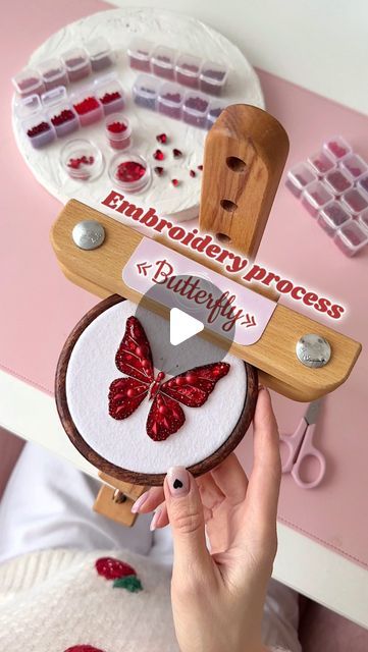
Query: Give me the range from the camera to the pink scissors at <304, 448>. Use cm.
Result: Depth: 86.6 centimetres.
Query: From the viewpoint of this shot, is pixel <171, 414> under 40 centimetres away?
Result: No.
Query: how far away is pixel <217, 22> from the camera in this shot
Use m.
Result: Depth: 1.008 metres.
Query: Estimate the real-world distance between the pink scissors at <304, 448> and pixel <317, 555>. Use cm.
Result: The distance is about 8.7 centimetres.
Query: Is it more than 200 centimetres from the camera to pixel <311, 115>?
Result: No.
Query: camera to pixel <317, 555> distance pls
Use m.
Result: Its depth is about 0.857 metres.
